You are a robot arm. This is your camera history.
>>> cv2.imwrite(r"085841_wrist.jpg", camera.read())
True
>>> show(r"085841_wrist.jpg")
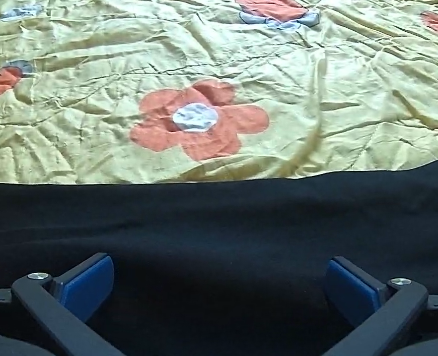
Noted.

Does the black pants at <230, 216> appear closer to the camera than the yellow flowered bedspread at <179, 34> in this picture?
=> yep
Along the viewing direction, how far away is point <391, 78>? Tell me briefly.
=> Roughly 32.4 cm from the viewpoint.
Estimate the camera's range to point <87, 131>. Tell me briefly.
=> Approximately 26.0 cm.
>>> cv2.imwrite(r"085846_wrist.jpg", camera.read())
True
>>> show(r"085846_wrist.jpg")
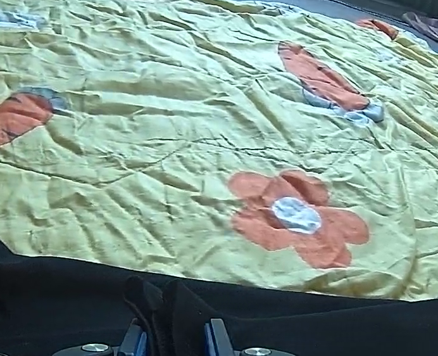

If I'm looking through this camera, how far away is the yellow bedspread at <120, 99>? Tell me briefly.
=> Roughly 36.4 cm from the viewpoint.
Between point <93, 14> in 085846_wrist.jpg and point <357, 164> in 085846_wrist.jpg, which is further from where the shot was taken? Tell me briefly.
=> Farther: point <93, 14> in 085846_wrist.jpg
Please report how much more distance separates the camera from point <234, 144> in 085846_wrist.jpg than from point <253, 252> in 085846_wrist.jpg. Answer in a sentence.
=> My estimate is 9.9 cm.
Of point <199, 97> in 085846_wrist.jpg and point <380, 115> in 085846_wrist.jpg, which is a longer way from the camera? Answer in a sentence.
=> Point <380, 115> in 085846_wrist.jpg, it's more distant.
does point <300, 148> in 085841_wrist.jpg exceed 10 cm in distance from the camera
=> yep
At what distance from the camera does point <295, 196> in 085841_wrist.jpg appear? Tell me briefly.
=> Maybe 20.5 cm.
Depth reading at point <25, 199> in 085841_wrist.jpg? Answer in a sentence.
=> The camera is 19.0 cm from point <25, 199> in 085841_wrist.jpg.
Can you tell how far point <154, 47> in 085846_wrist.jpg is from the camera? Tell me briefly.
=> About 48.0 cm.
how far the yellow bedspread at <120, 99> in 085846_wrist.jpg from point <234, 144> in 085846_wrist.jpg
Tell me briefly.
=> Best guess: 9.6 cm.
